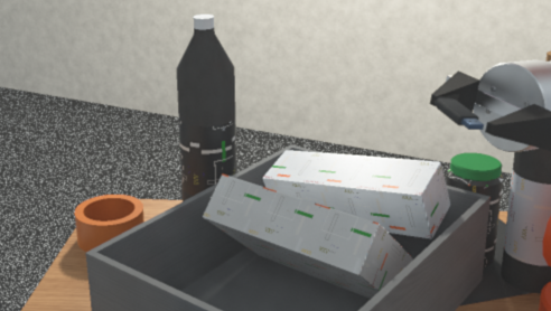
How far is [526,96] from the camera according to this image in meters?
0.59

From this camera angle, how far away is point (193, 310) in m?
0.72

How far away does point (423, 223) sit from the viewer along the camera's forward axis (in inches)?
35.34

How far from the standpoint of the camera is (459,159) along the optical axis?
0.98 metres

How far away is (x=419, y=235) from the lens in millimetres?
914

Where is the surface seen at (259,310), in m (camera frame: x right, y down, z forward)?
(-0.021, 0.190, 0.907)

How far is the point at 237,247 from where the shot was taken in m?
1.03

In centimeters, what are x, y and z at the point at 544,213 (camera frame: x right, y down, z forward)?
(32.4, 6.9, 91.4)

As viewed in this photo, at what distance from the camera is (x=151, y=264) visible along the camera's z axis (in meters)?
0.88

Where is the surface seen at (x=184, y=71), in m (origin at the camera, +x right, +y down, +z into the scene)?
(-0.133, -0.123, 1.050)

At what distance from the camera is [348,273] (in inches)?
31.75

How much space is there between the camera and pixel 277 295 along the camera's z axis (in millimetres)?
937
